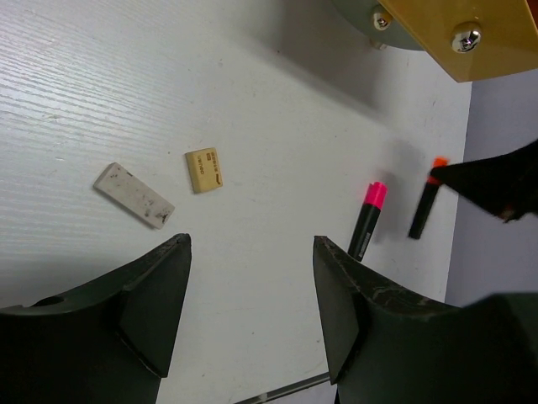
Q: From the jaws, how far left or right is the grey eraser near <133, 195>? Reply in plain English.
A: To be in line with the grey eraser near <133, 195>, the fingertips should slide 84 mm to the left.
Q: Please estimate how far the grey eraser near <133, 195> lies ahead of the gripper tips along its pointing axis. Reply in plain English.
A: The along-axis distance from the fingertips to the grey eraser near <133, 195> works out to 66 mm.
